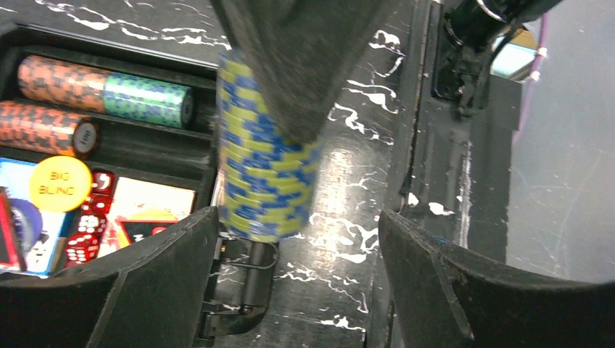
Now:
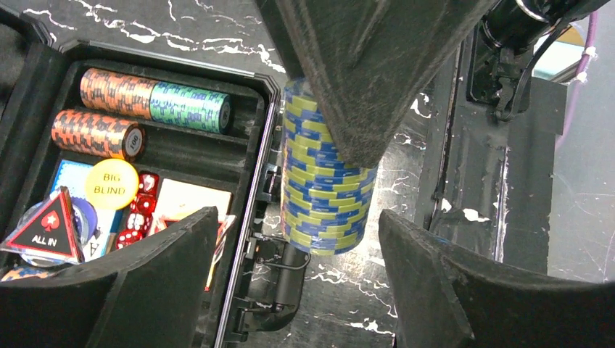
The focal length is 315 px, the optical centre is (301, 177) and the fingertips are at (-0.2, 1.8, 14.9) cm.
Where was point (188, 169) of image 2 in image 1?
[147, 166]
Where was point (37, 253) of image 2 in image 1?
out of view
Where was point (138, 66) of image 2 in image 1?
[89, 54]
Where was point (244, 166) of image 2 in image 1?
[208, 162]
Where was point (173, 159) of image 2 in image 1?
[131, 156]
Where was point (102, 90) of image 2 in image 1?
[46, 80]
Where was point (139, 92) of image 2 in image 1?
[90, 83]
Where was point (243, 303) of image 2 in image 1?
[208, 306]
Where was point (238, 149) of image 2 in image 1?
[201, 145]
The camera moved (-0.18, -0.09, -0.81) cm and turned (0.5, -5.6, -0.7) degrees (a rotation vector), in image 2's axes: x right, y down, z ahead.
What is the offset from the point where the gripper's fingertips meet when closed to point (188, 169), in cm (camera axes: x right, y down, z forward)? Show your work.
In image 1: (147, 166)
Lens distortion: small
With the camera's turn undone = (147, 166) rotated by (-0.5, 5.6, 0.7) degrees = (184, 168)
Disparity in x = 184 - 188 = -4 px, too small to triangulate
Estimated depth: about 31.4 cm
Right of the camera = (x - centre x) * depth / focal length = (188 - 301) * 31.4 / 315 = -11.3 cm
Down from the camera = (y - centre y) * depth / focal length = (169 - 177) * 31.4 / 315 = -0.8 cm
Offset = (right, down, depth) - fingertips = (-11.3, -0.8, 31.4) - (-0.2, 1.8, 14.9) = (-11.1, -2.6, 16.5) cm
Is that point where the fingertips would close? no
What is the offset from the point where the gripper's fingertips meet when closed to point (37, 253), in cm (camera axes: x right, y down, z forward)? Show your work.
In image 1: out of view, so can't triangulate
Estimated depth: about 26.0 cm
Right of the camera: about -22.2 cm
Down from the camera: about 6.4 cm
Offset = (right, down, depth) - fingertips = (-22.2, 6.4, 26.0) - (-0.2, 1.8, 14.9) = (-22.0, 4.6, 11.1) cm
Is that point where the fingertips would close? no
